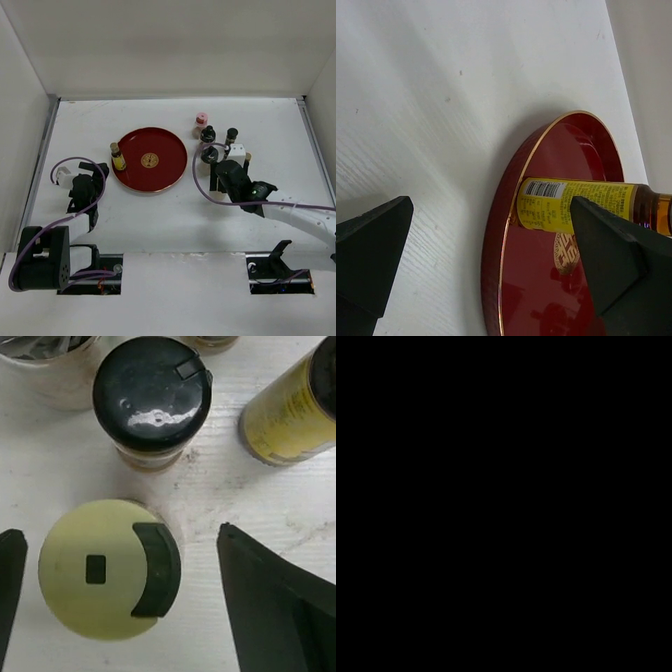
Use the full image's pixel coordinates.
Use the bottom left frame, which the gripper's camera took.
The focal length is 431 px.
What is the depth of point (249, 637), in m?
0.110
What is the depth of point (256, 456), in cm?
23.8
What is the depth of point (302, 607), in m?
0.078
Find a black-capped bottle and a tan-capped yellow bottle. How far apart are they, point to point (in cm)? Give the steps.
Black-capped bottle: pixel (152, 403), depth: about 14.5 cm
Tan-capped yellow bottle: pixel (330, 396), depth: about 14.2 cm
Difference across the image: about 5.9 cm
Depth difference = 14.5 - 14.2 = 0.3 cm
Distance = sqrt(difference across the image^2 + depth difference^2) = sqrt(5.9^2 + 0.3^2) = 5.9 cm
